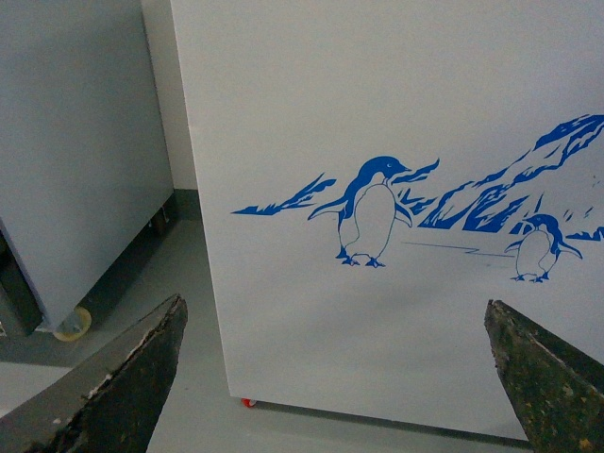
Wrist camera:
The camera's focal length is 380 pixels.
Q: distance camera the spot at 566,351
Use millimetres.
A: Maybe 78 millimetres.
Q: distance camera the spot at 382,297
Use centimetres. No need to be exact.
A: 43 centimetres or so.
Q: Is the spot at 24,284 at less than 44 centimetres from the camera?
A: No
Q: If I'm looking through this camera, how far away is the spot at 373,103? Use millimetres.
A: Close to 324 millimetres.
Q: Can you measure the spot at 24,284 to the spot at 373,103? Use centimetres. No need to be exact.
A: 60 centimetres
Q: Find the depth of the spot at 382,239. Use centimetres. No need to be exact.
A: 39 centimetres, roughly.
